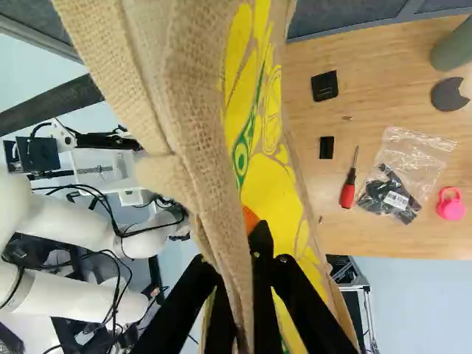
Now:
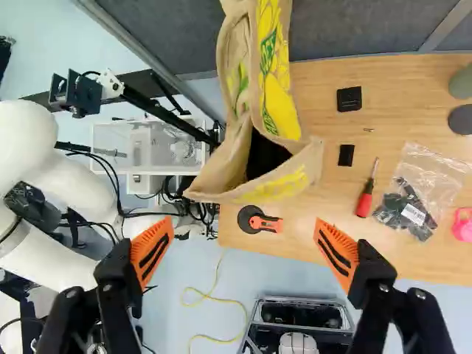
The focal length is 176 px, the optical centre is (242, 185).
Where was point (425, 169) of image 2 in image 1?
[407, 152]
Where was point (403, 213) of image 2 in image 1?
[385, 200]
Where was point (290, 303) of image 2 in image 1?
hidden
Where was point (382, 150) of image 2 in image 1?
[362, 138]
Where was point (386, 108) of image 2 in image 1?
[364, 92]
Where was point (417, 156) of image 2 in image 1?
[398, 140]
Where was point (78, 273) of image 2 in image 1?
[91, 299]
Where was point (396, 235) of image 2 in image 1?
[380, 220]
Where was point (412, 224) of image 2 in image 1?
[395, 209]
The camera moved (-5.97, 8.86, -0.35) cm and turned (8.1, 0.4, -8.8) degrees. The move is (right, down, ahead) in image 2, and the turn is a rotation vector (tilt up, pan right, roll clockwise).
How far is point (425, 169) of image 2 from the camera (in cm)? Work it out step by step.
In image 1: (407, 152)
Lens distortion: too large to triangulate
Depth ≈ 45.5 cm
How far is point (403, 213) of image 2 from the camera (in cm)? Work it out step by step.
In image 1: (385, 200)
Lens distortion: small
Corrected for the turn = (385, 200) rotated by (-8.1, -0.4, 8.8) degrees = (381, 248)
Parallax in y = 248 - 213 = 35 px
Pixels from centre = 248 - 185 = 63 px
Depth = (focal length × move down - pixels from centre × move ahead) / parallax = (176 × 8.86 - 63 × (-0.35)) / 35 = (1559.36 - (-22.05)) / 35 = 1581.41 / 35 = 45.2 cm
